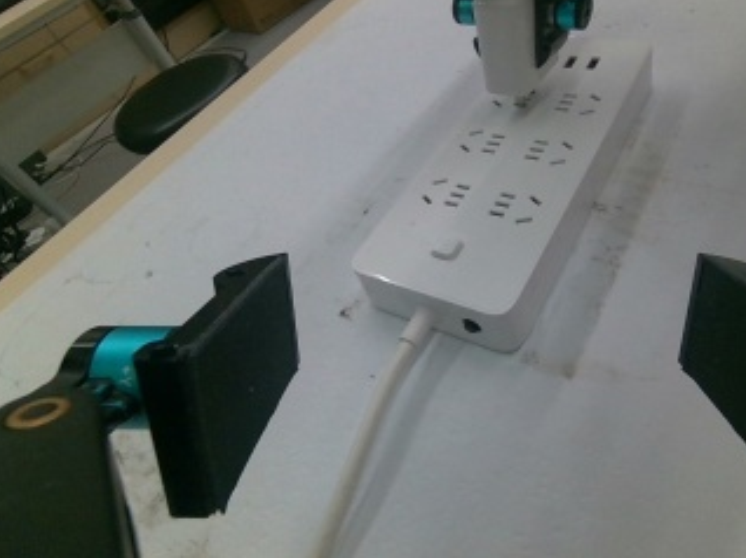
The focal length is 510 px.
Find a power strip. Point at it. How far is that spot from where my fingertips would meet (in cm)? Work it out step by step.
Where the fingertips would meet: pixel (487, 310), depth: about 11.4 cm
Power strip: pixel (463, 256), depth: about 23.2 cm
Forward = object depth - fingertip depth = 23.2 - 11.4 = 11.8 cm
Right of the fingertips: about -0.1 cm
Down from the fingertips: about -1.7 cm
Distance = sqrt(forward^2 + right^2 + down^2) = sqrt(11.8^2 + (-0.1)^2 + (-1.7)^2) = 11.9 cm
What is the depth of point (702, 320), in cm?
10.2
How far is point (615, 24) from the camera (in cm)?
38.2
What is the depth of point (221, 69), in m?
1.110
